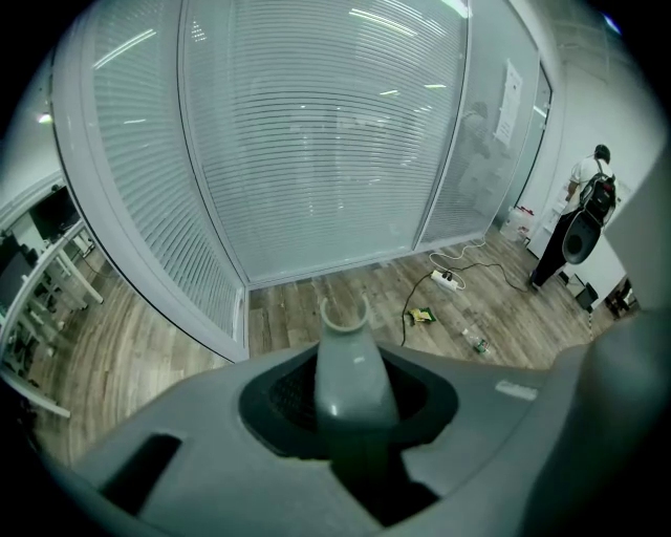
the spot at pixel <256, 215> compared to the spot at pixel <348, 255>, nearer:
the spot at pixel <256, 215>
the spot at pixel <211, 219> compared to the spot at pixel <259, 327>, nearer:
the spot at pixel <211, 219>
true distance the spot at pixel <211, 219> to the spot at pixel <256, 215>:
8.8 inches
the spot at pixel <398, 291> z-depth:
41.7 inches
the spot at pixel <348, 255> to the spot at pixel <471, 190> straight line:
50.1 inches
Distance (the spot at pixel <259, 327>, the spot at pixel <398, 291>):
36.4 inches
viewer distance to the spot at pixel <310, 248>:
39.4 inches
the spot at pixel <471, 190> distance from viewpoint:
43.3 inches
